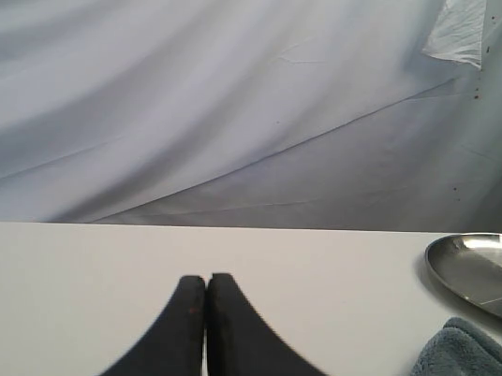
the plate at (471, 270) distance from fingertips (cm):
39.8
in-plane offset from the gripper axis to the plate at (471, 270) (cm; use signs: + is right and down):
[24.6, 13.8]
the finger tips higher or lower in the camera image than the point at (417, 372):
higher
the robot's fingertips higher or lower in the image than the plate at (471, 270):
lower
